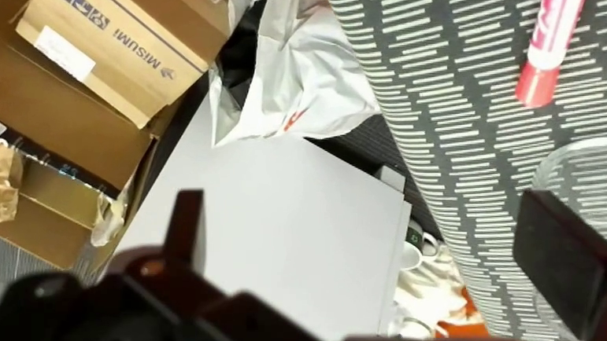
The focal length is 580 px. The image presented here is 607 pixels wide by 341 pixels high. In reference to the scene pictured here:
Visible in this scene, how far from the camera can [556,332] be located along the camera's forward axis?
0.50m

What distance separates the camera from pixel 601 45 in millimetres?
301

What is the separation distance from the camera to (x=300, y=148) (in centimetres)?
120.4

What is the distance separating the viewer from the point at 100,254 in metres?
1.10

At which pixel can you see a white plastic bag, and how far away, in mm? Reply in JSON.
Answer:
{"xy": [297, 65], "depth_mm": 950}

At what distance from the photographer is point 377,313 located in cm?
107.7

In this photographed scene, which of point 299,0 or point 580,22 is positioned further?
point 299,0

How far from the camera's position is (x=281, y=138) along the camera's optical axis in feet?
3.92

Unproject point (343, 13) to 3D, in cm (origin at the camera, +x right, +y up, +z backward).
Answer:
(2.2, 8.9, -32.7)

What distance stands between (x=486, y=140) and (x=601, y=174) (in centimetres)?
6.6

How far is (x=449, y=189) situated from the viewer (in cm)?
40.6

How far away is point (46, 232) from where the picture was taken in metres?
1.20

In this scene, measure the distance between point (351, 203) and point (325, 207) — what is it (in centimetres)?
7.3

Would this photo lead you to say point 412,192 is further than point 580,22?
Yes

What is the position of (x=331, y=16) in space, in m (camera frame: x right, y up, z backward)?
(0.048, 0.268, -0.998)

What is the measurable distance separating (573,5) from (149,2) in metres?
0.74

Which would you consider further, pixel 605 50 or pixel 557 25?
pixel 605 50

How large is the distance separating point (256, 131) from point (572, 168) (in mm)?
611
